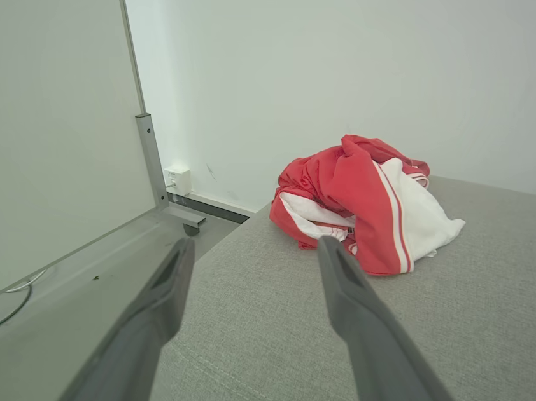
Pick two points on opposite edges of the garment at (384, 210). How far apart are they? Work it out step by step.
Physical size ≈ 21.3 cm
Edge pixels: (284, 171), (453, 238)
Size in the image = √((453 − 284)² + (238 − 171)²) = 182 px
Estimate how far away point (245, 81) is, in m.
0.808
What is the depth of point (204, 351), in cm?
27.8
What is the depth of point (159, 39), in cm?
88.6
